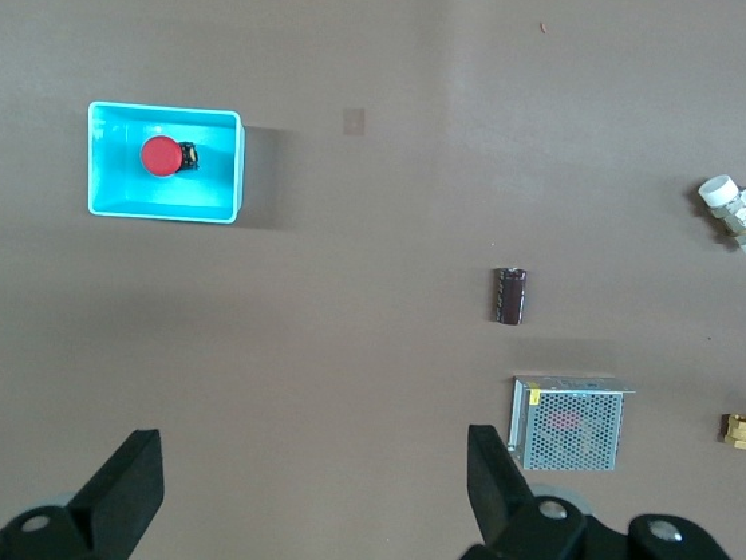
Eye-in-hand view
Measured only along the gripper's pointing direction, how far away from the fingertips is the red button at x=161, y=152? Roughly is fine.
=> 34 cm
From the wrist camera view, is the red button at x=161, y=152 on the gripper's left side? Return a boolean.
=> True
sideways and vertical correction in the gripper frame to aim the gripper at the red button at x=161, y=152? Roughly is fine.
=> Left by 17 cm / up by 12 cm
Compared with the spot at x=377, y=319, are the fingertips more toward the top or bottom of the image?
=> Bottom
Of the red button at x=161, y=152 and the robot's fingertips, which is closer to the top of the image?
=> The red button at x=161, y=152
